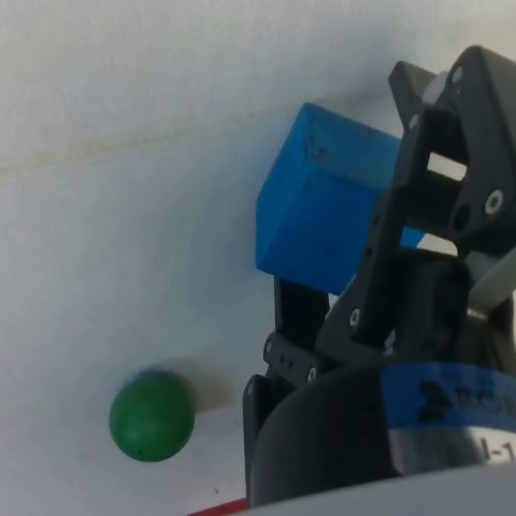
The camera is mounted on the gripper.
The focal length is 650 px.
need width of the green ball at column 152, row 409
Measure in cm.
4.3 cm
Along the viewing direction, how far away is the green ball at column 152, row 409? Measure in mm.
319 mm
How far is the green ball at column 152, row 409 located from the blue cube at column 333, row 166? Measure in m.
0.165 m
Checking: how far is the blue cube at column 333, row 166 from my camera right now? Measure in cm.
21.7 cm
